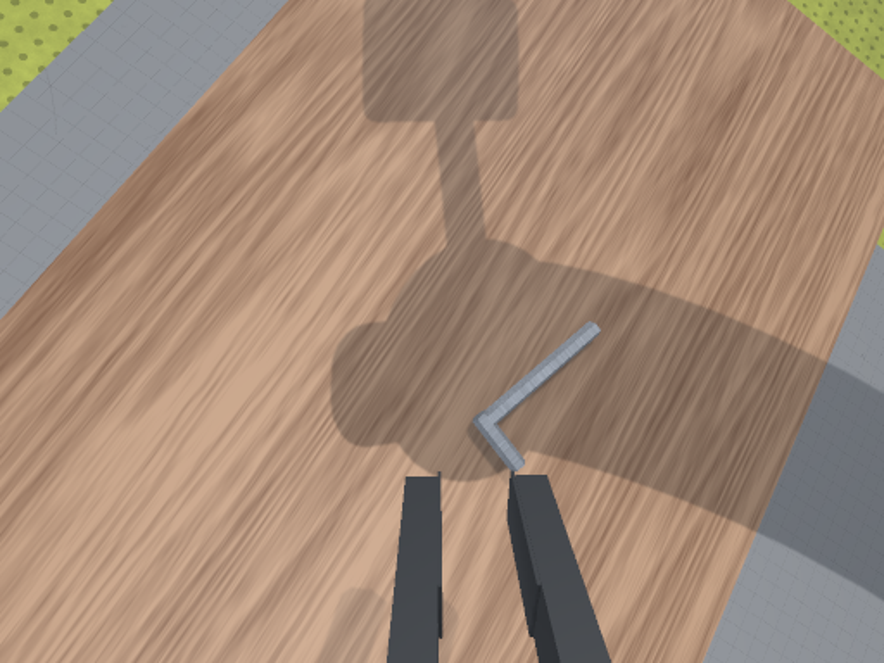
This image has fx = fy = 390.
which direction should the robot hand go, and how much, to face the hex key at (524,391) straight on
[inches] Reply in plain English.

Lining up the fingers on the hex key at (524,391) means moving them 1.0 inches right and 0.2 inches up.

Tell me the end-effector-frame translation to the spot at pixel (78,263). [inches] Reply in plain English.

From the current fingertip position, the spot at pixel (78,263) is reached by moving 5.7 inches left, 2.3 inches up and 2.2 inches forward.

Distance from the end of the fingers to the spot at pixel (586,75), please. [inches] Reply in plain English.

The spot at pixel (586,75) sits 7.8 inches from the gripper's fingertips.

how far left-right is the spot at pixel (87,406) relative to the hand
[inches] Reply in plain English.

For the fingers to line up with the spot at pixel (87,406), the hand should shift 5.4 inches left.

how far ahead along the gripper direction is the hex key at (524,391)
[inches] Reply in plain English.

Moving straight along its axis, the tool tip reaches the level of the hex key at (524,391) after 1.9 inches.

Please tell me how far I should go up or down in the end effector's frame to center on the spot at pixel (87,406). [inches] Reply in plain English.

According to the wrist camera, the spot at pixel (87,406) sits relative to the claw's center line at 0.5 inches up.

